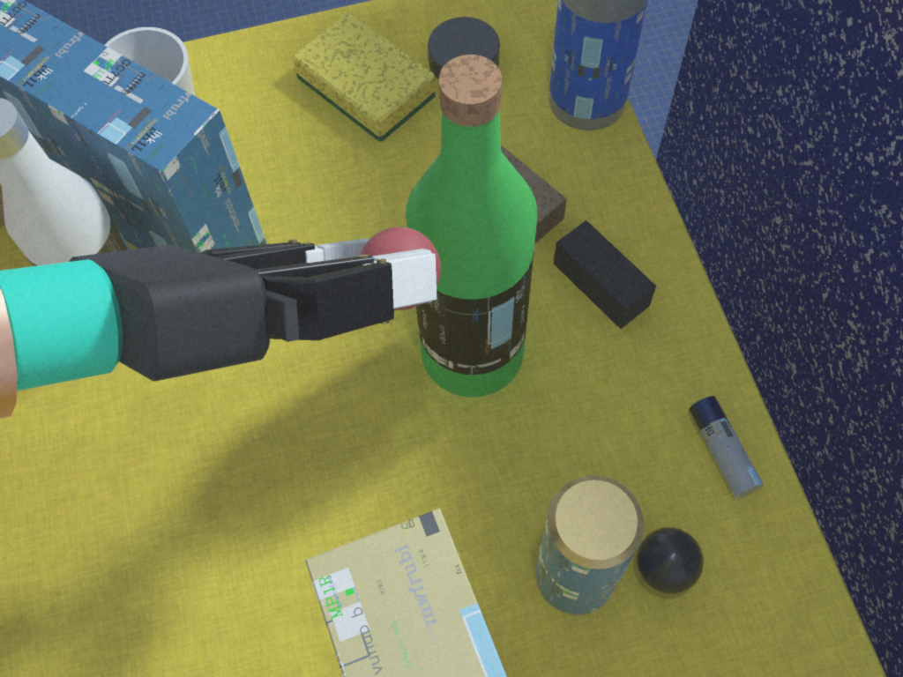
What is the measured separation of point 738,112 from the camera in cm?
102.1

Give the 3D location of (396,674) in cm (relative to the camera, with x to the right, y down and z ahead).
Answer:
(-2.0, 12.5, 37.9)

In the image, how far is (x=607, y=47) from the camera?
754 millimetres

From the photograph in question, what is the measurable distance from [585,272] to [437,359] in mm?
134

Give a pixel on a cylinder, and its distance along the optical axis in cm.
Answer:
(461,41), 85.9 cm

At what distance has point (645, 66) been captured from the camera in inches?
68.39

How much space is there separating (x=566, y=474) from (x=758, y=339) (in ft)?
1.595

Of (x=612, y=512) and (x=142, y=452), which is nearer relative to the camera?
(x=612, y=512)

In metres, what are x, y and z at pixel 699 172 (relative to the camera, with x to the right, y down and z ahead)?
(0.282, -0.189, 1.161)

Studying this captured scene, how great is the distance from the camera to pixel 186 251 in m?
0.472

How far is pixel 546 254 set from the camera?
79.2 cm

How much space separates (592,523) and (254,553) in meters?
0.253

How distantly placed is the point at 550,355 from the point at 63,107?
14.69 inches

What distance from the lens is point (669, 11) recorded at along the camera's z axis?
179.0cm

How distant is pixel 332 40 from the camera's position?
855 mm

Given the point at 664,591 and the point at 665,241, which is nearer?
the point at 664,591

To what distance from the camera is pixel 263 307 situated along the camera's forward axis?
423mm

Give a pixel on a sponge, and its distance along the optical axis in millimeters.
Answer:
(364,76), 838 millimeters

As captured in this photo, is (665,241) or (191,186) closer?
(191,186)
